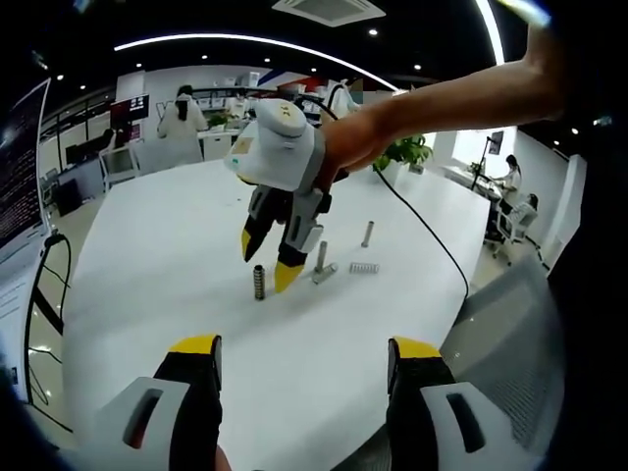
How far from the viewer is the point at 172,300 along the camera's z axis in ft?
0.845

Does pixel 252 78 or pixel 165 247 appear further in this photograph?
pixel 252 78

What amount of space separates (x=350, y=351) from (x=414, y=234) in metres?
0.405

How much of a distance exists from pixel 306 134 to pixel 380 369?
0.267m

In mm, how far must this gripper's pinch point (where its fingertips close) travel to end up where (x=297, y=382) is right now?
126

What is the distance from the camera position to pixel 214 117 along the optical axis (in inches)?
111.23

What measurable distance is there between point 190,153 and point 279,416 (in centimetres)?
143.3

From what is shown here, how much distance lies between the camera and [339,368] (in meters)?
0.215

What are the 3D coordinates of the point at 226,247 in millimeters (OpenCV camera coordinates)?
(-161, 6, 380)

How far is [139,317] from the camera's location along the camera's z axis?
0.711 feet

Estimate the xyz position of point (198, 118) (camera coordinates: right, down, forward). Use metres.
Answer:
(-1.329, -1.519, 1.902)

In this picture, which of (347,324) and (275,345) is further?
(347,324)

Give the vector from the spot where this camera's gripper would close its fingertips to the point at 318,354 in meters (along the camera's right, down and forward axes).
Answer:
(0.008, 0.076, 0.113)

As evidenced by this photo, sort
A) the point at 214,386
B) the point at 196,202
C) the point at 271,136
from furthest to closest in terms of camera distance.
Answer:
the point at 196,202, the point at 271,136, the point at 214,386

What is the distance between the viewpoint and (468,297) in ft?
1.065

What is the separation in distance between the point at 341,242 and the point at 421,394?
1.282 ft

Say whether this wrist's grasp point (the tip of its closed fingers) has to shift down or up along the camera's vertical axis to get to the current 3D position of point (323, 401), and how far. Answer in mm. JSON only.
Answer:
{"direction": "down", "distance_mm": 112}

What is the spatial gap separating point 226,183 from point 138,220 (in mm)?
334

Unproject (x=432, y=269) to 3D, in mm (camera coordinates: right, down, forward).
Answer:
(268, 54, 394)

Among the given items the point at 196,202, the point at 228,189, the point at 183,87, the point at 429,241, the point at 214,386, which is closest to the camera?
the point at 214,386

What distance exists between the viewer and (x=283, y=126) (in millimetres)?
126

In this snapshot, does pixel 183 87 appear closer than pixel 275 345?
No

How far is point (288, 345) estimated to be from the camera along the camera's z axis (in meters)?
0.235

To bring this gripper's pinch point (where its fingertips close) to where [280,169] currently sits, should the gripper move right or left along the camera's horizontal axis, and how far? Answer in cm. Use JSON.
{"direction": "left", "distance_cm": 2.7}

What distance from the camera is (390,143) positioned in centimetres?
19.9

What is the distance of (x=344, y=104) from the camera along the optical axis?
135.6 cm

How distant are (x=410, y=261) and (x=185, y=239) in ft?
1.574
